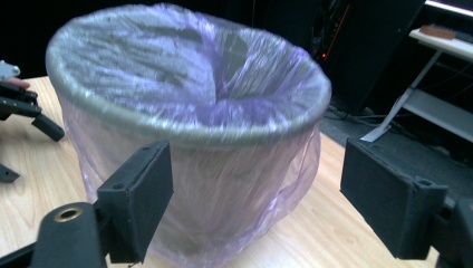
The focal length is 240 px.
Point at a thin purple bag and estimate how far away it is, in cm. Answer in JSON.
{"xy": [223, 84], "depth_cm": 26.2}
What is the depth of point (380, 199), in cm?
7.6
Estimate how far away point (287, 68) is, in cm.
25.0
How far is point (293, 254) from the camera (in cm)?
29.3
